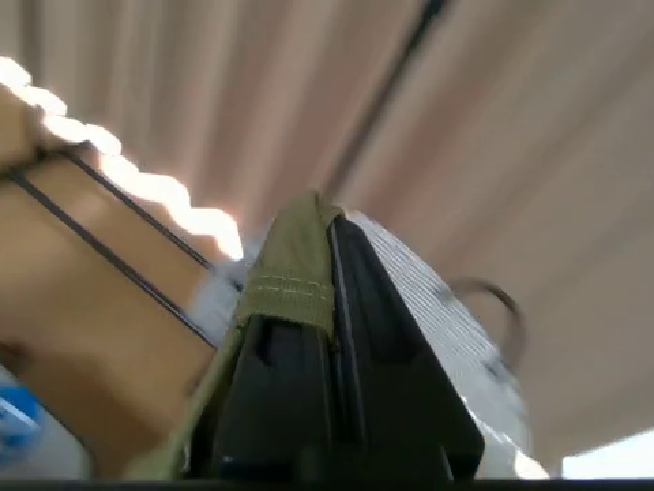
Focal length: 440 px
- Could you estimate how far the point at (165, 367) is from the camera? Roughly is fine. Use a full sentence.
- The distance between the lens and the point at (165, 367) is 85 centimeters.
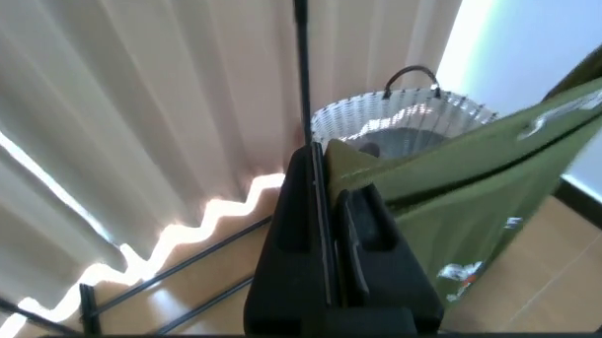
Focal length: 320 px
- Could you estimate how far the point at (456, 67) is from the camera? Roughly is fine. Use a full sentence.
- The distance between the lens and the point at (456, 67) is 133 centimeters.
